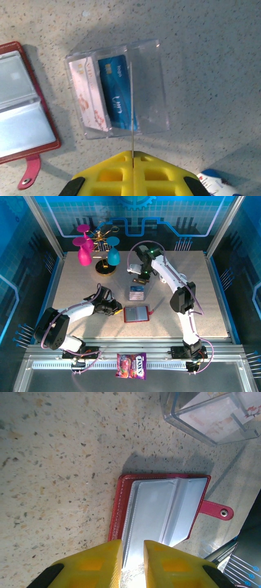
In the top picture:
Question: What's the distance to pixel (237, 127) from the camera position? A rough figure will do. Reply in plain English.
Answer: Relative to the camera, pixel (237, 127) sits at a depth of 26 cm.

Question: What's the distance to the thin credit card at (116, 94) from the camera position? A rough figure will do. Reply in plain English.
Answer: Relative to the camera, the thin credit card at (116, 94) sits at a depth of 19 cm.

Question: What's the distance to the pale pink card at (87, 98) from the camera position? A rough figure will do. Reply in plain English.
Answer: Relative to the camera, the pale pink card at (87, 98) sits at a depth of 20 cm.

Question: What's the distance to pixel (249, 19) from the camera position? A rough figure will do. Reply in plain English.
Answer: Relative to the camera, pixel (249, 19) sits at a depth of 22 cm.

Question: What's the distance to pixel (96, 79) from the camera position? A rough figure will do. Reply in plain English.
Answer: Relative to the camera, pixel (96, 79) sits at a depth of 18 cm.

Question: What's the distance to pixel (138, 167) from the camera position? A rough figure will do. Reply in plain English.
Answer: Relative to the camera, pixel (138, 167) sits at a depth of 7 cm.

